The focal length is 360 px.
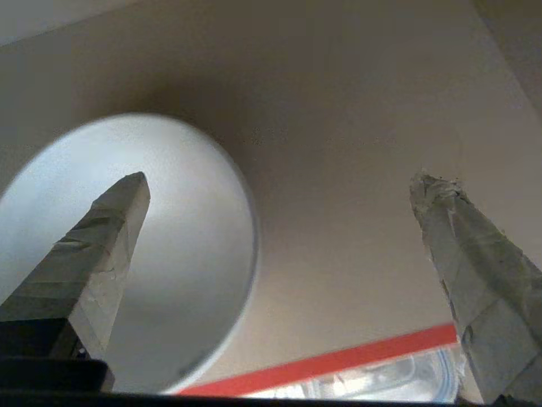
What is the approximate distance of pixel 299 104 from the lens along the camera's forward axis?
0.758 feet

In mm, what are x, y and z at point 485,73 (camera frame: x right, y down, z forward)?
(126, -77, 218)

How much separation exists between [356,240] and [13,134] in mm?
244

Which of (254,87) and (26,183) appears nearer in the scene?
(26,183)

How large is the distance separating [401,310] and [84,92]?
248 mm

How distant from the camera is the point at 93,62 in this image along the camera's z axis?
0.261 meters

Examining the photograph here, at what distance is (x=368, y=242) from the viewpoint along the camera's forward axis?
197 mm

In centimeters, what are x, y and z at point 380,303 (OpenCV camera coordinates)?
(5.5, 5.1, 18.5)

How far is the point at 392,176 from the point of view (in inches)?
8.15

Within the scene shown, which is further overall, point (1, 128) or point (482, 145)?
point (1, 128)

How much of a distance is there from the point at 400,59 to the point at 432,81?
0.97 inches

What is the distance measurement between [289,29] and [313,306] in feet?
0.609

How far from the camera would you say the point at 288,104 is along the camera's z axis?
23.2cm

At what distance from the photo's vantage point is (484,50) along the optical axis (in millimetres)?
222

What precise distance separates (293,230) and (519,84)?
149 millimetres

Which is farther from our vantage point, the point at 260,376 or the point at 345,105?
the point at 345,105

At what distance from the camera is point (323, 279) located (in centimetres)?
19.3

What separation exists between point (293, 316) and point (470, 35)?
200 millimetres

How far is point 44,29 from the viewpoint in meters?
0.271

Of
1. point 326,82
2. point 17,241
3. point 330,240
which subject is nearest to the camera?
point 17,241

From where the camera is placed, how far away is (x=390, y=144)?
0.700 feet

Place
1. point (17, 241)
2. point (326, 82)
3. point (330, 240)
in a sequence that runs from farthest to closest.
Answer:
point (326, 82), point (330, 240), point (17, 241)

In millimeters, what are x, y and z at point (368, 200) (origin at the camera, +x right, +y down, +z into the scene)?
(54, -1, 204)
